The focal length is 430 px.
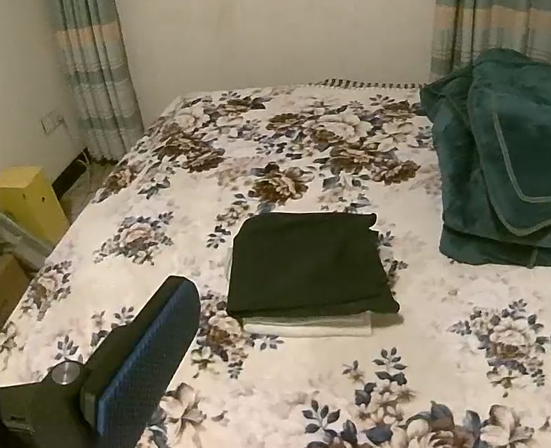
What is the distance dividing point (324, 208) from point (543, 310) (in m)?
0.63

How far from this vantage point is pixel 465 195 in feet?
2.80

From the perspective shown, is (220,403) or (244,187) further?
(244,187)

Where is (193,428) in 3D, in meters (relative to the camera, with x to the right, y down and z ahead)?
(-0.175, 0.389, 0.745)

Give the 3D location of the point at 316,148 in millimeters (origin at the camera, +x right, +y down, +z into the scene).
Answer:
(134, -250, 1404)

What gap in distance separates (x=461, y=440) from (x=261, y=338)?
44.6cm

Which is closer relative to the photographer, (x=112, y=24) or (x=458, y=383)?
(x=458, y=383)

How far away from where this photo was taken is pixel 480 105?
38.13 inches

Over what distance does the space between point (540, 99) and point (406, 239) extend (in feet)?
1.94

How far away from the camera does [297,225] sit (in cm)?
107.3

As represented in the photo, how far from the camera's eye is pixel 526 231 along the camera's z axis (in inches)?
30.90

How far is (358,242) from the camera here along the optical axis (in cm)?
100.0

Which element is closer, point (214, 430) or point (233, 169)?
point (214, 430)

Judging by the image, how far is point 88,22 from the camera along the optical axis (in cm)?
189.0

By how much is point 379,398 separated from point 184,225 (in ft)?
2.27

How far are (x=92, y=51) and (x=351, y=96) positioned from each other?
136.6 cm

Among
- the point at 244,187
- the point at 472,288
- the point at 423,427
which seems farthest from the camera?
the point at 244,187

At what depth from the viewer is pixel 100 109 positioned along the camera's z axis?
2.15 metres

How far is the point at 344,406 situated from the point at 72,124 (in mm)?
2170

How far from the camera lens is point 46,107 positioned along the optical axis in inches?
80.13

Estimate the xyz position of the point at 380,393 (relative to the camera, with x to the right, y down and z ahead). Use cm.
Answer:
(18.1, 32.9, 76.3)

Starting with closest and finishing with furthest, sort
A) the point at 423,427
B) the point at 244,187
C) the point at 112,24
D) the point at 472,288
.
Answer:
the point at 423,427 → the point at 472,288 → the point at 244,187 → the point at 112,24

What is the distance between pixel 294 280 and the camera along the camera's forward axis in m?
0.94
